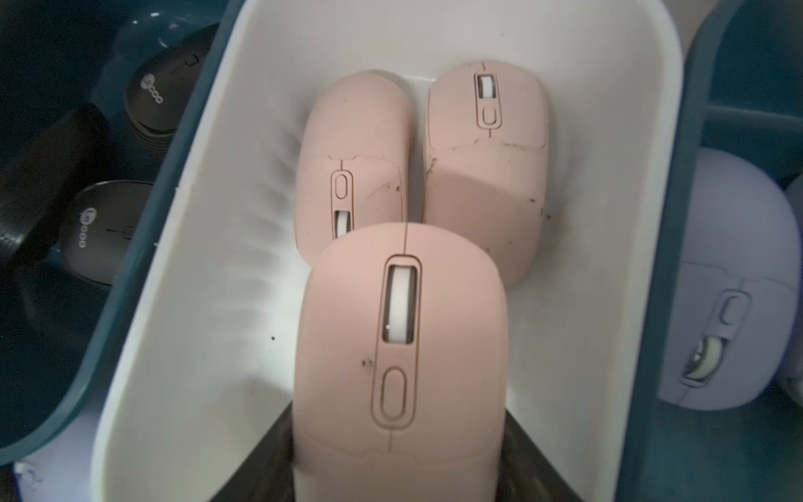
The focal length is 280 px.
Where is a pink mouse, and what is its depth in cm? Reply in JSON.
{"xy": [402, 347], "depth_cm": 6.8}
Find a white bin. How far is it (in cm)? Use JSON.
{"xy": [202, 388], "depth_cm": 12.9}
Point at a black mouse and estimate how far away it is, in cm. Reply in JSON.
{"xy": [101, 218], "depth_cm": 14.8}
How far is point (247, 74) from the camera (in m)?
0.117
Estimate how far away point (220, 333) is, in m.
0.133
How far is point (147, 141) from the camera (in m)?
0.160
